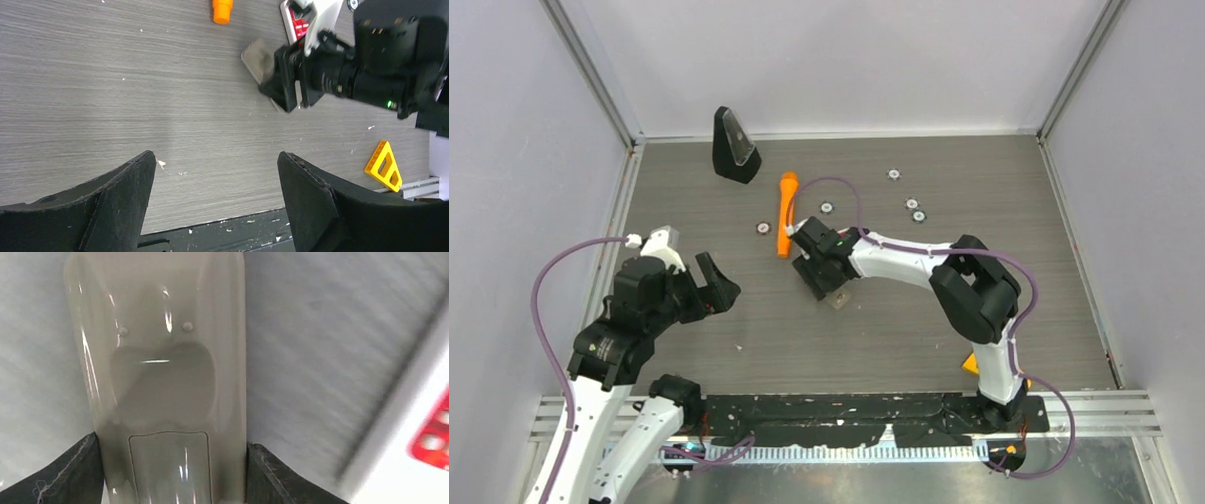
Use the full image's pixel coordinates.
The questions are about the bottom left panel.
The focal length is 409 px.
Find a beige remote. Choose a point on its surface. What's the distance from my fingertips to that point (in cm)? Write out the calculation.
Where the fingertips would meet: at (175, 449), depth ≈ 14.9 cm
Beige remote: at (158, 336), depth ≈ 11.8 cm
Ahead = object depth − fingertip depth = 11.8 − 14.9 = -3.1 cm
Right of the fingertips ≈ -0.4 cm
Down from the fingertips ≈ -3.6 cm
Distance = √(ahead² + right² + down²) = √((-3.1)² + (-0.4)² + (-3.6)²) = 4.8 cm
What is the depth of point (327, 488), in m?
0.166
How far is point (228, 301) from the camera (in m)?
0.118
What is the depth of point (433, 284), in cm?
13.2
